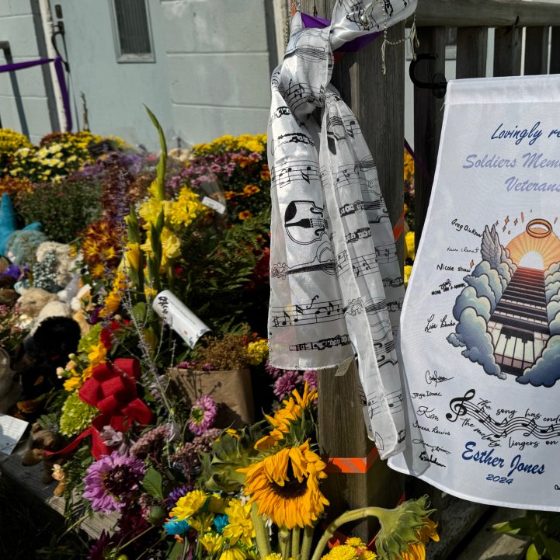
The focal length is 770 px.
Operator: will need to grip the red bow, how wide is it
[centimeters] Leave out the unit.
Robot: 13.4
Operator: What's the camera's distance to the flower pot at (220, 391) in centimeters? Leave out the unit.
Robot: 109.0
